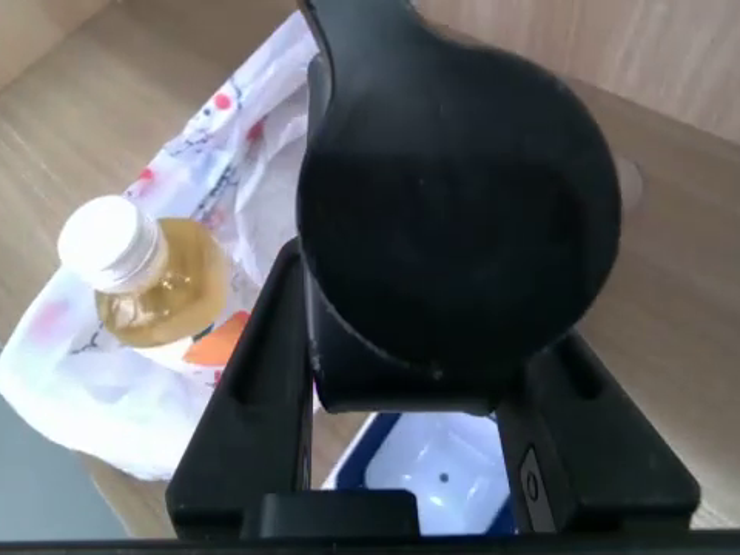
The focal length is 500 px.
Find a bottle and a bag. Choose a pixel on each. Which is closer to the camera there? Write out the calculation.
Bottle: pixel (153, 264), depth ≈ 22.1 cm
Bag: pixel (111, 406), depth ≈ 29.0 cm
Compare the depths: 22.1 < 29.0
Closer to the camera: bottle
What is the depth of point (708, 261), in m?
0.34
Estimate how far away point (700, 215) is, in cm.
35.6
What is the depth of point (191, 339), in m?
0.25
